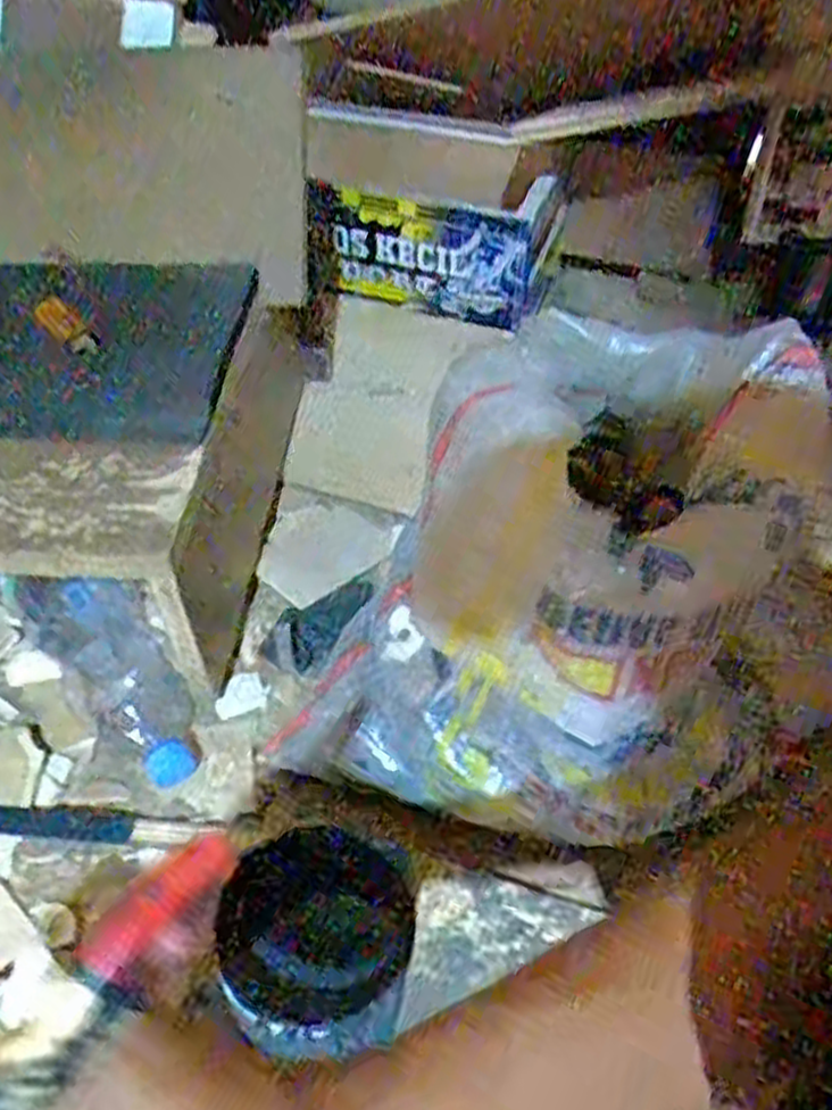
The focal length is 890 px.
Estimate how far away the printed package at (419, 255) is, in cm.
94.1
